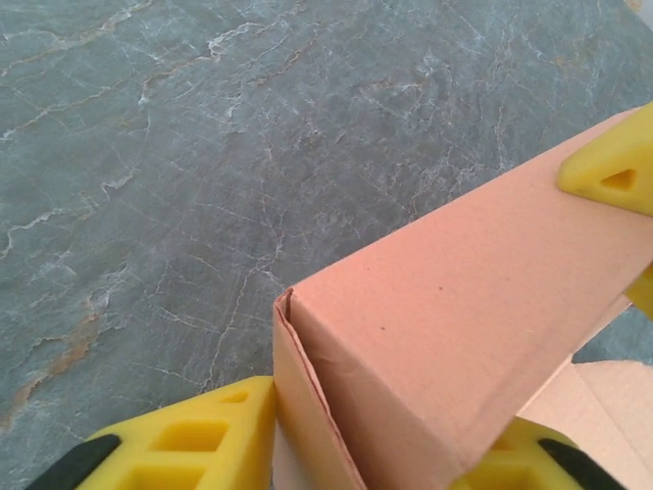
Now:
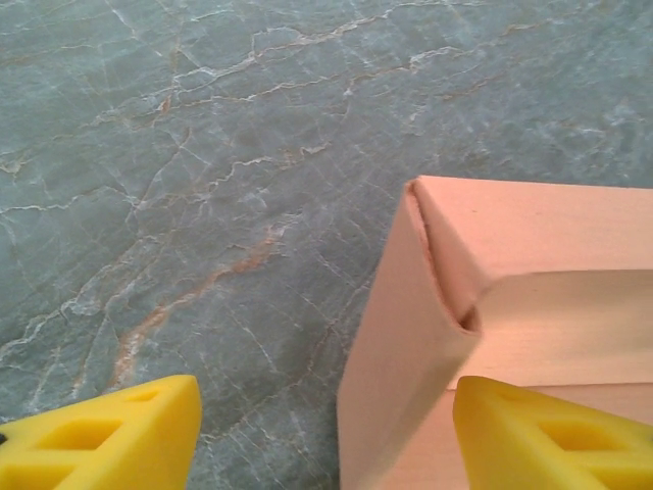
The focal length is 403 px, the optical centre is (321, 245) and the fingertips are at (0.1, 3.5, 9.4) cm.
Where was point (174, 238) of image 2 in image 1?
out of view
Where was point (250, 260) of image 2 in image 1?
[73, 351]
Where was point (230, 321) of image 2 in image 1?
[67, 441]
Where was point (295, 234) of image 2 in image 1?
[125, 295]
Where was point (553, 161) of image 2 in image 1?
[385, 125]
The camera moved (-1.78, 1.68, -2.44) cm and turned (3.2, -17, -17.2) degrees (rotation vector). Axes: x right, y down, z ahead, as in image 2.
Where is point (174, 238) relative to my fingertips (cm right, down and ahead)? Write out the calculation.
In image 1: out of view, so can't triangulate
Estimated depth ~ 17.2 cm
Right of the camera = (x - centre x) * depth / focal length = (174 - 321) * 17.2 / 403 = -6.3 cm
Down from the camera = (y - centre y) * depth / focal length = (238 - 245) * 17.2 / 403 = -0.3 cm
From the fingertips = (right, down, depth) - fingertips = (-6.3, -0.3, 17.2) - (0.1, 3.5, 9.4) = (-6.4, -3.8, 7.8) cm
Between the fingers? no
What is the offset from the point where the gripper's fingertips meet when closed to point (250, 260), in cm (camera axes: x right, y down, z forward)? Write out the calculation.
In image 1: (73, 351)
Lens distortion: small
Corrected for the turn = (73, 351) rotated by (-3.2, 17, 17.2) degrees = (193, 307)
Disparity in x = 193 - 250 = -57 px
Pixels from centre = 193 - 321 = -128 px
Depth = (focal length * move right - pixels from centre * move ahead) / disparity = (403 * (-1.78) - (-128) * (-2.44)) / (-57) = (-717.34 - 312.32) / (-57) = -1029.66 / (-57) = 18.1 cm
Right of the camera = (x - centre x) * depth / focal length = (250 - 321) * 18.1 / 403 = -3.2 cm
Down from the camera = (y - centre y) * depth / focal length = (260 - 245) * 18.1 / 403 = 0.7 cm
From the fingertips = (right, down, depth) - fingertips = (-3.2, 0.7, 18.1) - (0.1, 3.5, 9.4) = (-3.3, -2.8, 8.7) cm
Between the fingers? no
